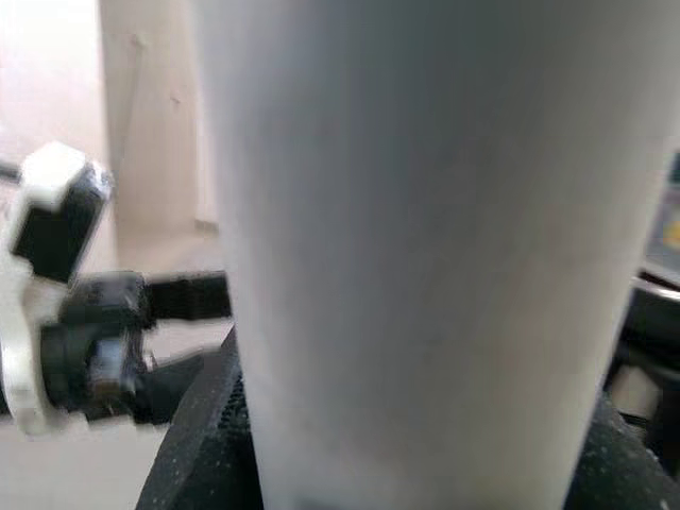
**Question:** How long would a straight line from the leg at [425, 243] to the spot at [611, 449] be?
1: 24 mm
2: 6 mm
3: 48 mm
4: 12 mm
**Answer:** 3

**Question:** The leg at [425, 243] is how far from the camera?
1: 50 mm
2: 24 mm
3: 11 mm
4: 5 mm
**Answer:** 1

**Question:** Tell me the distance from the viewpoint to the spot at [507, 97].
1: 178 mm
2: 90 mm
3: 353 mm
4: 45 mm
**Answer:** 4

